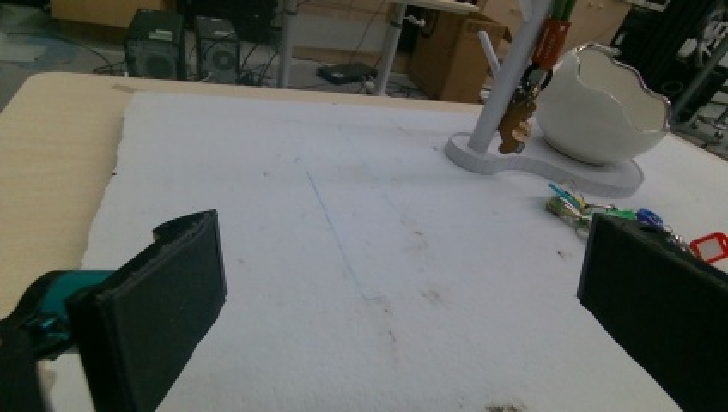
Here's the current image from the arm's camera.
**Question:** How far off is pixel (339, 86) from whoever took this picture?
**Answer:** 7.5 ft

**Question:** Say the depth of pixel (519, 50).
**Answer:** 1.0 ft

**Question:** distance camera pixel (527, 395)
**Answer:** 0.6 ft

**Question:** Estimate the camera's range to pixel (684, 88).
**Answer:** 9.6 ft

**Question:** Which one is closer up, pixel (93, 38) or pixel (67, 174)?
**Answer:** Pixel (67, 174)

